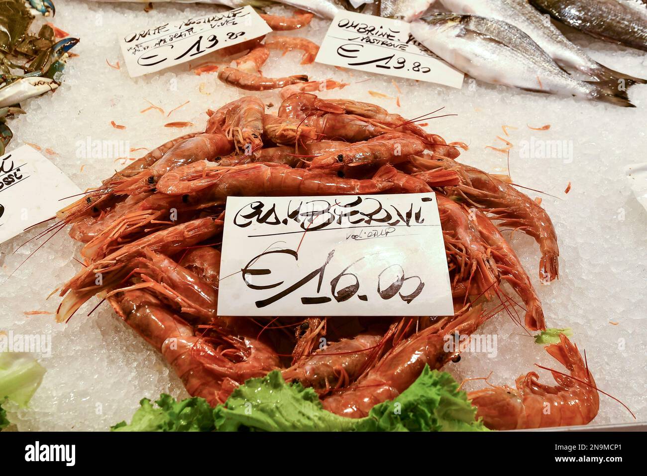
Query: Seen from the camera, which is farther off, the curly lettuce at column 308, row 411 or the price sign on shrimp pile at column 334, row 257?
Result: It would be the price sign on shrimp pile.
Query: If I'm looking through this camera, how far away is point column 347, row 351? No need to be exact.
Result: The camera is 40 cm from point column 347, row 351.
Query: i need the depth for the whole silver fish at column 506, row 56
No need to be exact.
Result: Looks like 62 cm.
Query: If you measured straight from the price sign on shrimp pile at column 334, row 257 to the raw shrimp at column 265, row 182 with a ruler, what would you get? No need to be exact.
Result: I'd say 8 cm.
Query: Which of the raw shrimp at column 265, row 182 or point column 524, row 176 is the shorter distance from the camera?
Result: It's the raw shrimp at column 265, row 182.
Query: Checking: how far is point column 497, row 352 from my camera right now? No need to be exact.
Result: About 43 cm from the camera.
Query: Estimate the distance from the camera to point column 556, row 407. No need to be exact.
Result: That's 39 cm.
Query: how far between the curly lettuce at column 308, row 411 and the whole silver fish at column 506, row 56
No need to be exact.
Result: It's about 43 cm.
